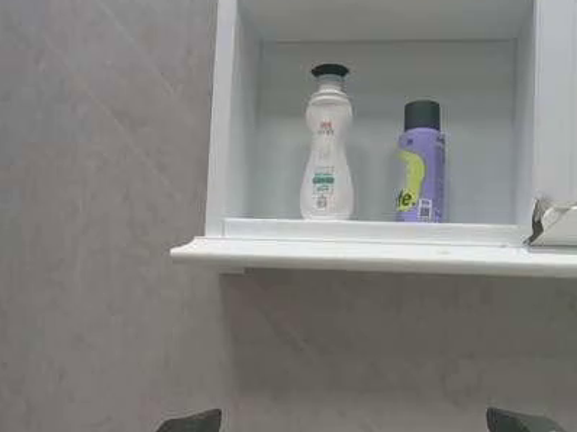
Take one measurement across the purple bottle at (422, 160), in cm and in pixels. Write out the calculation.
Real size ≈ 4.0 cm
Edges: (400, 160), (444, 160)
Size in the image = 444 - 400 = 44 px
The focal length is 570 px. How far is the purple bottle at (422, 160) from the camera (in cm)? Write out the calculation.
Distance = focal length * real size / size in the image = 570 * 4.0 / 44 = 51.8 cm
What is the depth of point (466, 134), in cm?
56.7
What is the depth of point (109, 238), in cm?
61.4
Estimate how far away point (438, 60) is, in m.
0.575
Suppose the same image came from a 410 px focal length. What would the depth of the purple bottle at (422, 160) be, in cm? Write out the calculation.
Distance = focal length * real size / size in the image = 410 * 4.0 / 44 = 37.3 cm
